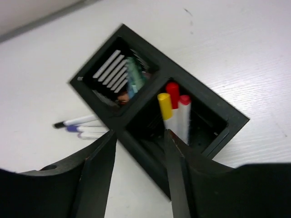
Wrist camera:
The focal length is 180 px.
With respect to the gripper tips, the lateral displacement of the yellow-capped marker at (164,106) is 0.025 m to the right.
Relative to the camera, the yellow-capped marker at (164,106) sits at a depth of 0.195 m.
